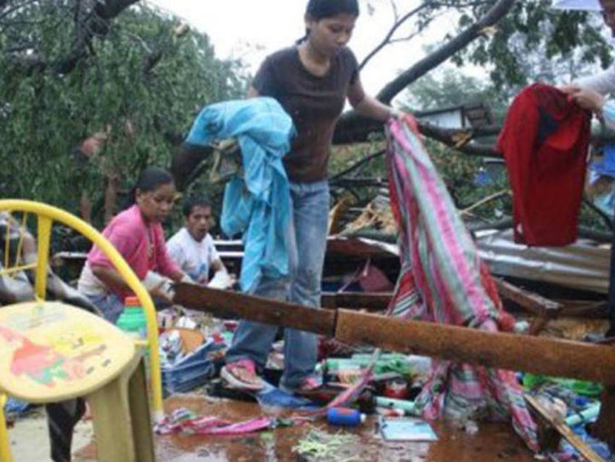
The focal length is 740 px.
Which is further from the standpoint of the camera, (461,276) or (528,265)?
(528,265)

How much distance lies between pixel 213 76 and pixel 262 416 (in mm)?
4977

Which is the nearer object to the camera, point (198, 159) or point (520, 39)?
point (198, 159)

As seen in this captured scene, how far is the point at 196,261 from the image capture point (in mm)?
5606

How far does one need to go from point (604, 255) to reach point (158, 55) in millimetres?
3737

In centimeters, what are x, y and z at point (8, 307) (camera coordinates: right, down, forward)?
(-88, 22, 218)

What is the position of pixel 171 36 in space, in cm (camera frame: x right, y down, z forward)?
(-105, -149, 571)

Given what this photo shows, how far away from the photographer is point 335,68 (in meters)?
3.70

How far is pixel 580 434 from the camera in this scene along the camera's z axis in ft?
10.4

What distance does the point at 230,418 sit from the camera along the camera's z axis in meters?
3.28

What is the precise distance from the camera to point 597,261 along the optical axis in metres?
5.78

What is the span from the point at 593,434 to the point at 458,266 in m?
0.86

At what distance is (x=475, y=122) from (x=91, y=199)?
14.2 feet

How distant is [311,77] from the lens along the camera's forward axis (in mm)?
3639

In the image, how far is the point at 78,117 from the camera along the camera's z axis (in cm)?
559

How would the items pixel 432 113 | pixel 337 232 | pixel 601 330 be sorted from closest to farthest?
pixel 601 330 < pixel 337 232 < pixel 432 113

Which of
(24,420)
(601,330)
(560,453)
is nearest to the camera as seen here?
(560,453)

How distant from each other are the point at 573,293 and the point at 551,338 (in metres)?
3.65

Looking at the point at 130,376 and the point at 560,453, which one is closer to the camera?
the point at 130,376

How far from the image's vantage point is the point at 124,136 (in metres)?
5.64

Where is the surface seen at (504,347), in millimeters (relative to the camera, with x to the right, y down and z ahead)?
(682, 403, 2583)

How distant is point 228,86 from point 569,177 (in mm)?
8182

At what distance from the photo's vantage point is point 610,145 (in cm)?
679
